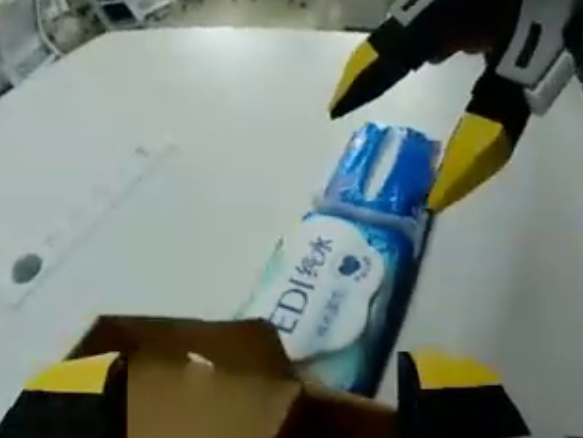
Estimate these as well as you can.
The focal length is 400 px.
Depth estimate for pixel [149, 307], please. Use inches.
About 12.5 inches.
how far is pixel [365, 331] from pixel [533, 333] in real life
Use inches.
About 6.2 inches.
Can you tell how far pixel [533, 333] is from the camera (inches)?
About 10.5 inches.
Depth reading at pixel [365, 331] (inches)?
About 8.8 inches.
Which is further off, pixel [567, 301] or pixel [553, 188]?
Pixel [553, 188].
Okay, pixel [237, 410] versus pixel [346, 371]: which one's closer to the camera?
Pixel [237, 410].
